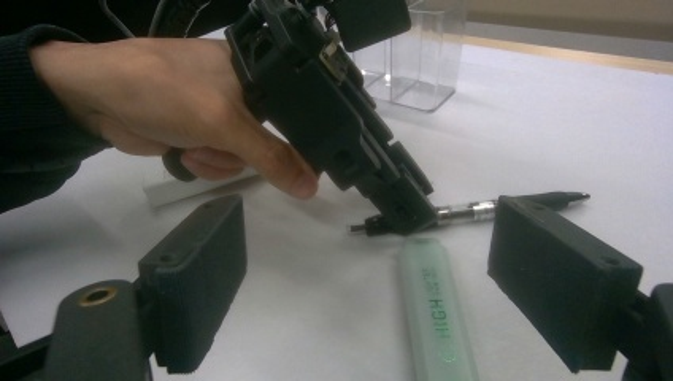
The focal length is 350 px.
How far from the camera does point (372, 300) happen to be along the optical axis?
179 mm

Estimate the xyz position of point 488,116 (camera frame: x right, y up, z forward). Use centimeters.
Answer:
(13.6, 6.6, 30.7)

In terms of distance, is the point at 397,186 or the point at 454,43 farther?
the point at 454,43

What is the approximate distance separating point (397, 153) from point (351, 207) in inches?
2.08

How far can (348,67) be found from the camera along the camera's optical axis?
19.2 cm

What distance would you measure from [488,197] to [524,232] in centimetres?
15.6

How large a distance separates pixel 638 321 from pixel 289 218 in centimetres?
18.9

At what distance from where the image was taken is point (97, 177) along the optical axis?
28.9 centimetres

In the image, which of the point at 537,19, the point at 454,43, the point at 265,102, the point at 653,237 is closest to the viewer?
the point at 265,102

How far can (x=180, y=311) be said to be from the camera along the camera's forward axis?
6.5 centimetres

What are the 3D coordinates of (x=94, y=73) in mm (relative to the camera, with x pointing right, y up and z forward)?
(-115, 55, 163)

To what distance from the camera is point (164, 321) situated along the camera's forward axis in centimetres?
6.5

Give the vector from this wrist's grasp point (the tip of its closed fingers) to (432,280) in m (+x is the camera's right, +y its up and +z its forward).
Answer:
(0.038, -0.037, 0.055)

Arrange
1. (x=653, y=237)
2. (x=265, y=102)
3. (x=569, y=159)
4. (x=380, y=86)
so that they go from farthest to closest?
(x=380, y=86)
(x=569, y=159)
(x=653, y=237)
(x=265, y=102)

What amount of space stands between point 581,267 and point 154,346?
0.084 m

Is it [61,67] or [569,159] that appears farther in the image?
[569,159]

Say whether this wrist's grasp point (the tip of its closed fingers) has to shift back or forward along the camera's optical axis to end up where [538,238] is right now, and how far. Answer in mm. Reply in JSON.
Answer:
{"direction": "back", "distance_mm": 33}

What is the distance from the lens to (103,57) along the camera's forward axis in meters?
0.164

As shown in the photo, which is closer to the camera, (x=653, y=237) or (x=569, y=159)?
(x=653, y=237)

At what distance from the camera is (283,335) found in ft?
0.555

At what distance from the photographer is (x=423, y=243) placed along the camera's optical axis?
0.185 metres

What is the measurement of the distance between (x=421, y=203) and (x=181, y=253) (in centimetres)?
13.7

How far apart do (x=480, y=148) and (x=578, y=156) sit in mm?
69

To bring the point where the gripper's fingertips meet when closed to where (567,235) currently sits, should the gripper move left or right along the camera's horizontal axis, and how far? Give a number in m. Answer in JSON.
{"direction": "right", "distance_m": 0.042}

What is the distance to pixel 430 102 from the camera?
314 mm

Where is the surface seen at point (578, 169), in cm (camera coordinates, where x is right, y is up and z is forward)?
(17.2, 1.5, 24.3)

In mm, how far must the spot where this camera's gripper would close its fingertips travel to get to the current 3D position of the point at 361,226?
101
